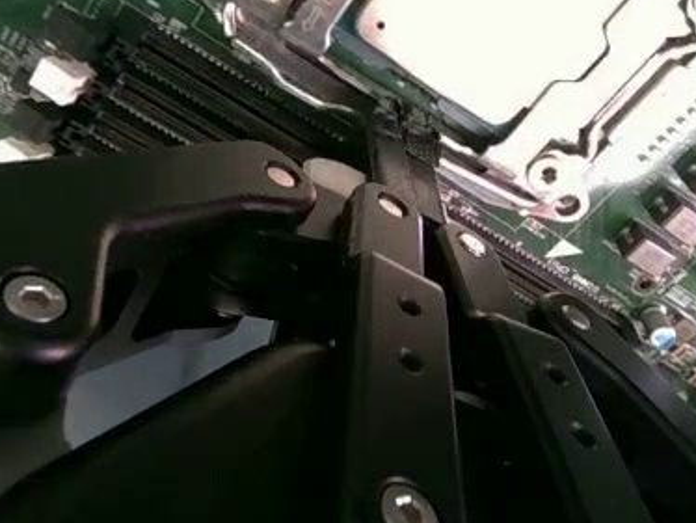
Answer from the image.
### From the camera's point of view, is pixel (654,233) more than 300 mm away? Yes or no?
No

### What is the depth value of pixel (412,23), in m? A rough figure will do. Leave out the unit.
0.13

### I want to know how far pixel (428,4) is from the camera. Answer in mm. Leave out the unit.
133

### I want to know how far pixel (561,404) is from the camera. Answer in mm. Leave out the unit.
89

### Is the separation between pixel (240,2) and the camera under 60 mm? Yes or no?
No

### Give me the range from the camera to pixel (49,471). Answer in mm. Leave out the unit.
62

